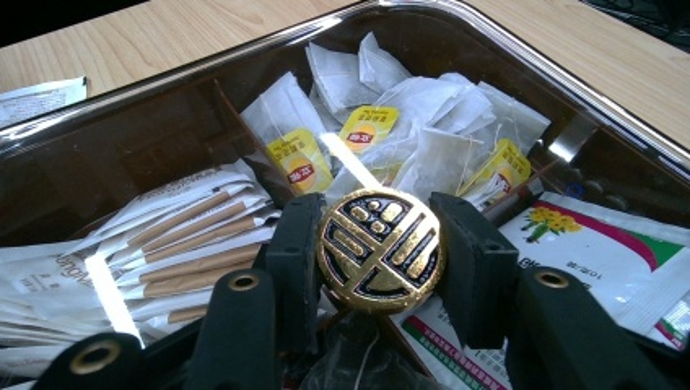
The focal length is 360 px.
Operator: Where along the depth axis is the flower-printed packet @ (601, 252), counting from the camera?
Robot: Roughly 5.2 in from the viewpoint.
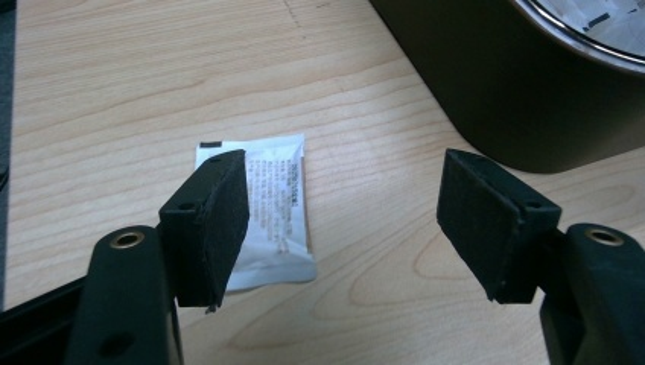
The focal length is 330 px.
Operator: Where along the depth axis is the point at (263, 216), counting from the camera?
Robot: Roughly 5.4 in from the viewpoint.
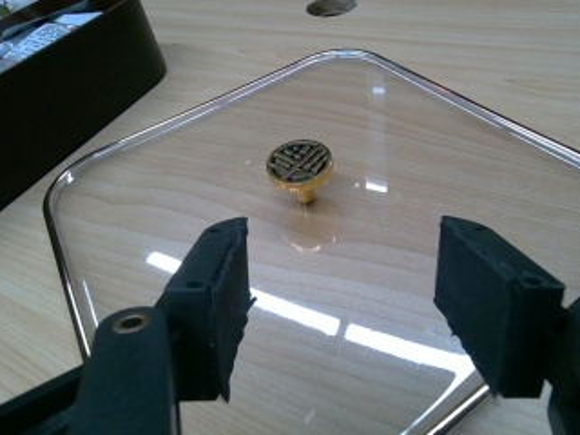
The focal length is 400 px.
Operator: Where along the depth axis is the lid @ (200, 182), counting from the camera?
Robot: Roughly 9.4 in from the viewpoint.
